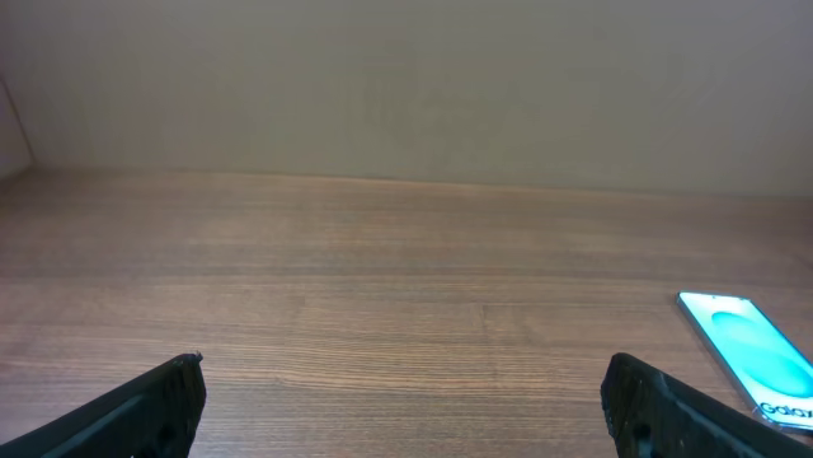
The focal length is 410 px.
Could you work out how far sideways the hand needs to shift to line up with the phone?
Right 29.0 cm
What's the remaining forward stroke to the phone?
17.4 cm
